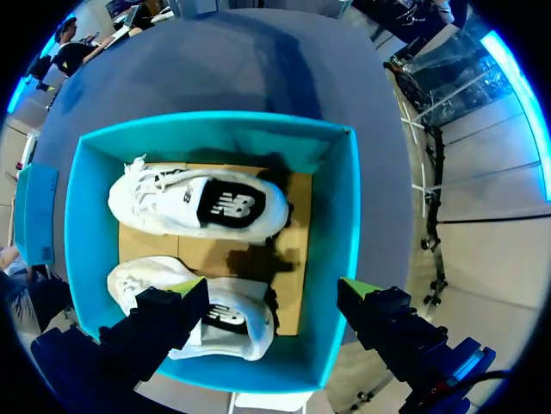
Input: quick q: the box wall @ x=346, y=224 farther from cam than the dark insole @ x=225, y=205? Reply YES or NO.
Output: NO
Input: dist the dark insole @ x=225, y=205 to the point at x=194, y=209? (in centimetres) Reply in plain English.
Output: The point at x=194, y=209 lies at a distance from the dark insole @ x=225, y=205 of about 7.0 centimetres.
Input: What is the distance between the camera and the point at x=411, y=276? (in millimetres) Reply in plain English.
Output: From the lens, the point at x=411, y=276 is about 1099 millimetres away.
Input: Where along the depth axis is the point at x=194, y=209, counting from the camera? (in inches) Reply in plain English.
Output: From the lens, the point at x=194, y=209 is about 6.5 inches away.
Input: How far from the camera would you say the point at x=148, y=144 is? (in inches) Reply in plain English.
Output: The point at x=148, y=144 lies at roughly 7.7 inches from the camera.
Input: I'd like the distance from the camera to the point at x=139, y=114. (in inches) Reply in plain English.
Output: Relative to the camera, the point at x=139, y=114 sits at a depth of 11.0 inches.
